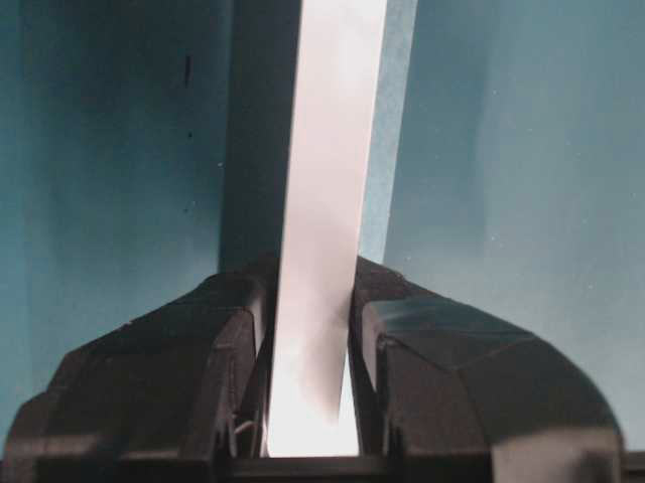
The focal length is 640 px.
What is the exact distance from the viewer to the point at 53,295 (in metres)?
0.170

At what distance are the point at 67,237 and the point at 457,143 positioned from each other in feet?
0.339

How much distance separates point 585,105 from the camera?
16.2 centimetres

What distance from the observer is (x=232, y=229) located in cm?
16.6

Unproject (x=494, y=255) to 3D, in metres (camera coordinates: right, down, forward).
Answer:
(0.049, 0.005, 0.172)

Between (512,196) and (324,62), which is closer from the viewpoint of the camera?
(324,62)

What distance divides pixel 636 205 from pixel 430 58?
6.8cm

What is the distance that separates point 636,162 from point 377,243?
70 millimetres

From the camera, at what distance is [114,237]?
6.55 inches

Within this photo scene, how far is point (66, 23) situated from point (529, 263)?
13.3 cm

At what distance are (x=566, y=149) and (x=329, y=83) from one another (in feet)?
0.264

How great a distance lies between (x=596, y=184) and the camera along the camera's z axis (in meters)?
0.167

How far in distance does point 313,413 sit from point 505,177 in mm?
80

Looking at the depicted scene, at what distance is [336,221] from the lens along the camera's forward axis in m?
0.122

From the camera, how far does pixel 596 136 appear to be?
164mm

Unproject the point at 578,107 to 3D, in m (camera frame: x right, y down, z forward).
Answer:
(0.068, -0.033, 0.162)

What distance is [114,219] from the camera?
0.165 metres

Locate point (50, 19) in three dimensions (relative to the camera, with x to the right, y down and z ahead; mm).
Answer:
(-62, -52, 152)

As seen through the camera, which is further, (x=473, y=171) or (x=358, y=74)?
(x=473, y=171)

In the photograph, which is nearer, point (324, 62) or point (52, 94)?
point (324, 62)

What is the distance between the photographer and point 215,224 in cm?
16.6
